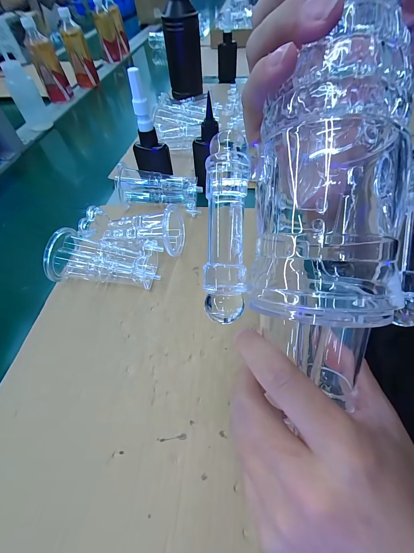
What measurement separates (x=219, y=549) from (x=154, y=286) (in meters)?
0.25

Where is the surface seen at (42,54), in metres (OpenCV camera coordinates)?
(-0.461, -0.619, 0.696)

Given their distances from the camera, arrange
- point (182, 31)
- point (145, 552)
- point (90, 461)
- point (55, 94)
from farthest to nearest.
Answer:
point (55, 94), point (182, 31), point (90, 461), point (145, 552)

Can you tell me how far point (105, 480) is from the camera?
0.21 meters

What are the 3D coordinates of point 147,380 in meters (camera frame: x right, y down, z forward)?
(-0.062, 0.108, 0.260)

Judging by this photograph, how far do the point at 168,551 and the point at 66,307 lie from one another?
25.7cm

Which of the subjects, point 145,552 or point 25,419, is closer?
point 145,552

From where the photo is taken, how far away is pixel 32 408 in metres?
0.25

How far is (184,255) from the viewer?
35.5cm

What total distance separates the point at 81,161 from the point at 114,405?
0.89 meters

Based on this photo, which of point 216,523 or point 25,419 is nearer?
point 216,523

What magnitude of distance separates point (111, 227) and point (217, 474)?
0.32 m

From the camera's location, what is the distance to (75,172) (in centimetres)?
83.3

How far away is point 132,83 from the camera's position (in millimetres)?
317

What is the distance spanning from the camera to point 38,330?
293 mm

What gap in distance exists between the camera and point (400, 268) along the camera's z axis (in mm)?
144

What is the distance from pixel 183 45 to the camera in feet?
2.05

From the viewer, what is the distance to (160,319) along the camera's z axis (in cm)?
30.1

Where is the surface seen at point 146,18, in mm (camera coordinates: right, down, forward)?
(-379, -1618, 1563)

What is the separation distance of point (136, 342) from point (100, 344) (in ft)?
0.14

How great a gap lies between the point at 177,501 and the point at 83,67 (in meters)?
1.12

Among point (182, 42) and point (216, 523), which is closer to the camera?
point (216, 523)

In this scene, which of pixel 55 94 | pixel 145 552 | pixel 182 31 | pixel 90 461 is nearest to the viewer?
pixel 145 552
